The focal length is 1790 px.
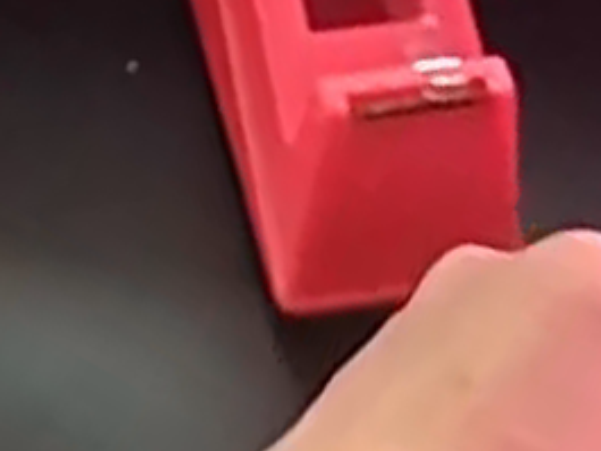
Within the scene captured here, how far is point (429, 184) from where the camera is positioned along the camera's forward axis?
1.317 feet

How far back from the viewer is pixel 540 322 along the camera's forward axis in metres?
0.309

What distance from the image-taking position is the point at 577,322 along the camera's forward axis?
30.8cm

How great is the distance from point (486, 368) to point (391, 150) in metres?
0.102

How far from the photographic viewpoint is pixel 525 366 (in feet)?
0.995

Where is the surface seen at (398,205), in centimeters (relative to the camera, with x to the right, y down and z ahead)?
(2.2, -0.5, 40.4)

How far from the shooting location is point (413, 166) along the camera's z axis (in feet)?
1.311

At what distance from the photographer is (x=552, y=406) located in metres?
0.300

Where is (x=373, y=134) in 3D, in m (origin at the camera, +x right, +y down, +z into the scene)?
(0.016, -0.020, 0.395)

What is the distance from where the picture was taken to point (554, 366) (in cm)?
30.4

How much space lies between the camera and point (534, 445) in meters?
0.296

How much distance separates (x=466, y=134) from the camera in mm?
397

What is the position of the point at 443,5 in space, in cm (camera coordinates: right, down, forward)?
(3.5, -5.3, 43.2)
